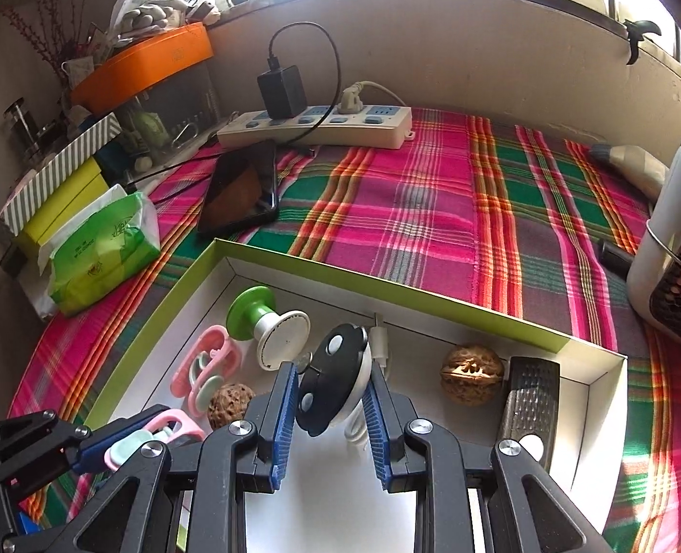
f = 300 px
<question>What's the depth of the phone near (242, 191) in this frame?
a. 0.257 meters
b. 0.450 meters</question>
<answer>a</answer>
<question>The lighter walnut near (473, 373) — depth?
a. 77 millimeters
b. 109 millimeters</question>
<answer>b</answer>
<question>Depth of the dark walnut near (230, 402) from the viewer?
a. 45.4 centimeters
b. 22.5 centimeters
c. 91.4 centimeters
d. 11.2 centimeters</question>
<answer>d</answer>
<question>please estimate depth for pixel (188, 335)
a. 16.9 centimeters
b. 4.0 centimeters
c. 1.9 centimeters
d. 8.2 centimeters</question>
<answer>a</answer>
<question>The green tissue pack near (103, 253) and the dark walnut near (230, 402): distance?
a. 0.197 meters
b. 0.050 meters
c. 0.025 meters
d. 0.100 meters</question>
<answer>a</answer>
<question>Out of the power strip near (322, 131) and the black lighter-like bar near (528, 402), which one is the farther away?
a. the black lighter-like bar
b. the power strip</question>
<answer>b</answer>
